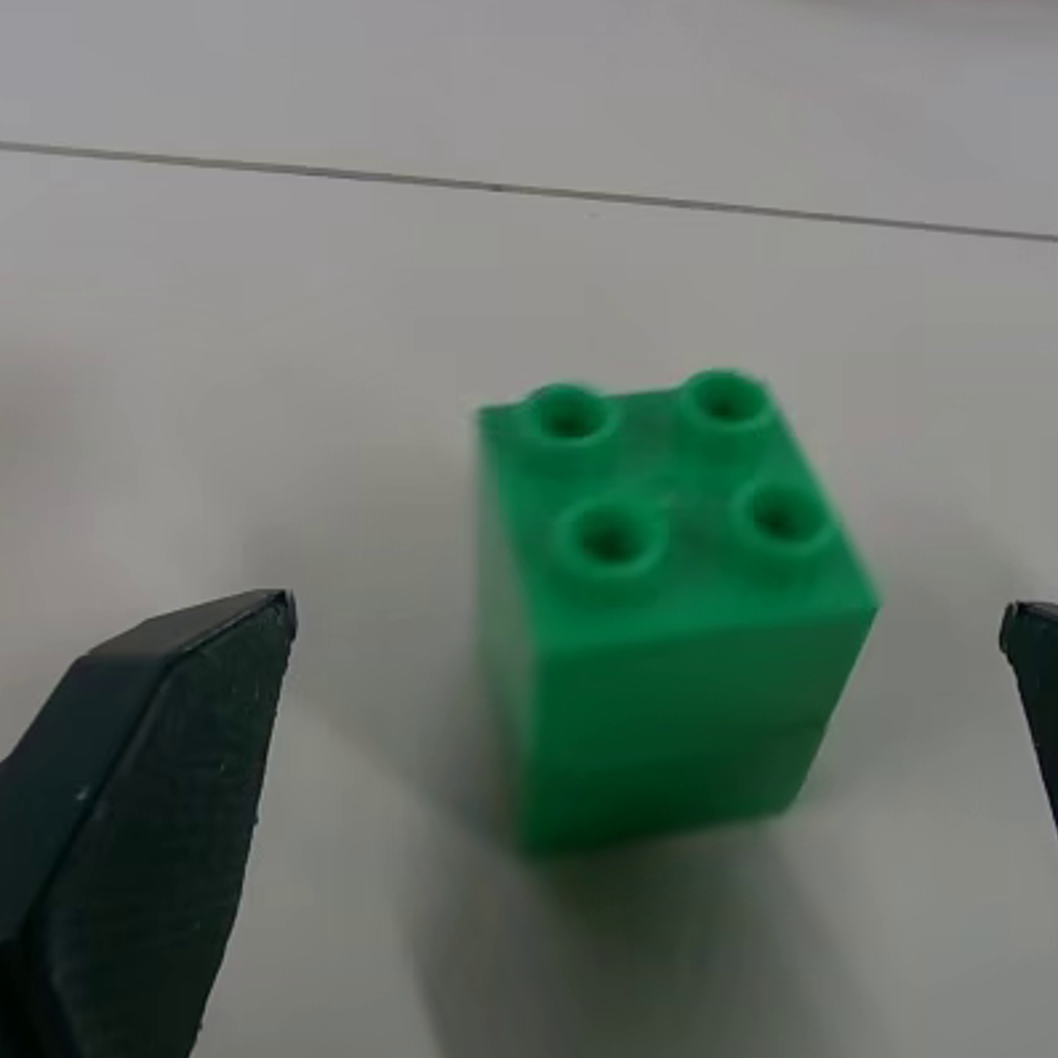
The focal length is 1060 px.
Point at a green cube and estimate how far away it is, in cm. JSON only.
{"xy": [670, 606], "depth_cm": 9.5}
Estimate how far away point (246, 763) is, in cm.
8.5
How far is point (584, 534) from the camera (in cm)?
9.8
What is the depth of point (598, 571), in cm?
9.3
